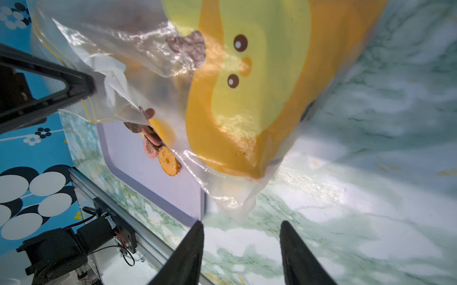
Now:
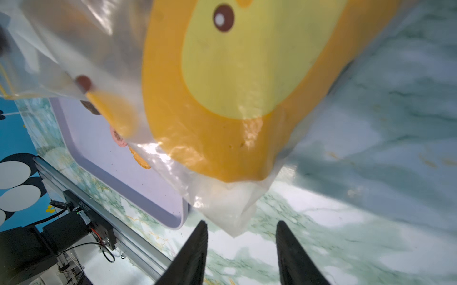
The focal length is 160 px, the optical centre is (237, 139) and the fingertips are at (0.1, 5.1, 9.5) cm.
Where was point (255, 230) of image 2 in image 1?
[259, 227]
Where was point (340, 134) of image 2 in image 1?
[318, 147]
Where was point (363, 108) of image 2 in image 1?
[332, 129]
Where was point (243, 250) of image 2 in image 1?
[251, 247]
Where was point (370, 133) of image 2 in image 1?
[339, 146]
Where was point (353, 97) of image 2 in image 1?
[324, 121]
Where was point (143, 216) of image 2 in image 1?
[164, 220]
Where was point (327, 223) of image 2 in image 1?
[316, 219]
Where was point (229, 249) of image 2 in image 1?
[238, 246]
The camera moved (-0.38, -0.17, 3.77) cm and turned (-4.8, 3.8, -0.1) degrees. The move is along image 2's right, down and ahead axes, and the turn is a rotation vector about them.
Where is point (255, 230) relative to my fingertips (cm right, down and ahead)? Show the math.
In image 1: (259, 227)
Lens distortion: small
With the camera's turn undone = (259, 227) rotated by (4.8, -3.8, 0.1) degrees = (247, 210)
Shift in y = 210 − 230 = -20 px
Pixels from centre = 210 − 139 = 71 px
Depth = (focal length × move down − pixels from centre × move ahead) ÷ shift = (160 × (-0.17) − 71 × 3.77) ÷ (-20) = (-27.2 − 267.67) ÷ (-20) = -294.87 ÷ (-20) = 14.7 cm
Right of the camera ≈ 1.6 cm
Down from the camera ≈ 7.8 cm
From the fingertips = (right, down, depth) − fingertips = (1.6, 7.8, 14.7) − (0.1, 5.1, 9.5) = (1.5, 2.7, 5.2) cm
Would closing now pinch that exact spot? no
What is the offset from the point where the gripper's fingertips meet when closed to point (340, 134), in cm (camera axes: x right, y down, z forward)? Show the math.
In image 1: (318, 147)
Lens distortion: small
With the camera's turn undone = (318, 147) rotated by (4.8, -3.8, 0.1) degrees = (305, 134)
Shift in x = 305 − 340 = -35 px
Pixels from centre = 305 − 237 = 68 px
Depth = (focal length × move right − pixels from centre × move ahead) ÷ shift = (160 × (-0.38) − 68 × 3.77) ÷ (-35) = (-60.8 − 256.36) ÷ (-35) = -317.16 ÷ (-35) = 9.1 cm
Right of the camera = (x − centre x) × depth ÷ focal length = (340 − 237) × 9.1 ÷ 160 = 5.9 cm
Down from the camera = (y − centre y) × depth ÷ focal length = (134 − 139) × 9.1 ÷ 160 = -0.3 cm
From the fingertips = (right, down, depth) − fingertips = (5.9, -0.3, 9.1) − (0.1, 5.1, 9.5) = (5.8, -5.4, -0.4) cm
Would closing now pinch that exact spot? no
